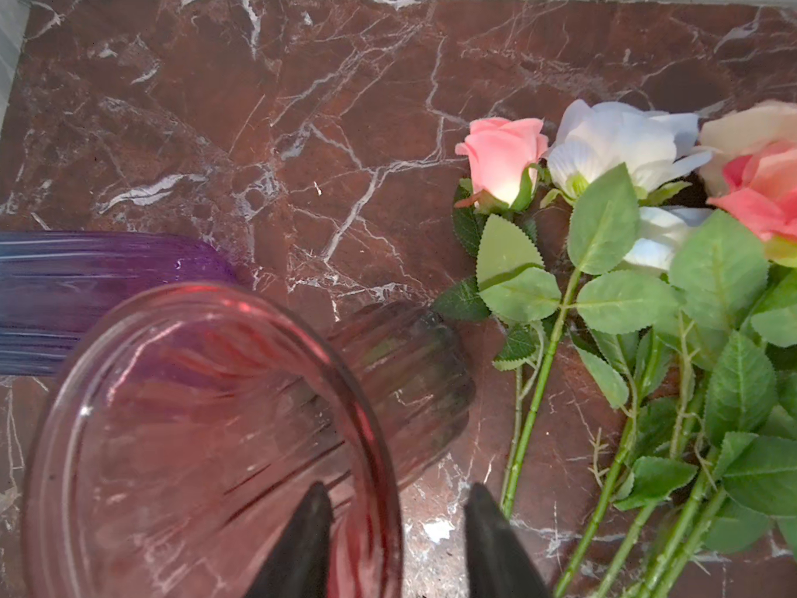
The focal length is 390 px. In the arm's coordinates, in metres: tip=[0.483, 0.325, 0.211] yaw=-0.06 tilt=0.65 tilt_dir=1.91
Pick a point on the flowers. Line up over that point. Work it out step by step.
Flowers: at (697, 285)
Spot straight below the gripper: (387, 500)
Offset right in the image: about 0.125 m
Offset up in the image: about 0.058 m
Image right, in the arm's axes = (cos(yaw), sin(yaw)) = (cos(-0.06), sin(-0.06)) = (0.998, -0.060)
Image up, in the arm's axes = (-sin(yaw), cos(yaw)) = (0.060, 0.998)
Move = offset right * image right + offset up * image up = 0.125 * (0.998, -0.060) + 0.058 * (0.060, 0.998) = (0.128, 0.050) m
New position = tip + move = (0.483, 0.325) + (0.128, 0.050) = (0.611, 0.375) m
Distance to move = sqrt(0.128^2 + 0.050^2) = 0.137 m
Already lined up (within 0.02 m)? 0.137 >= 0.02, so no
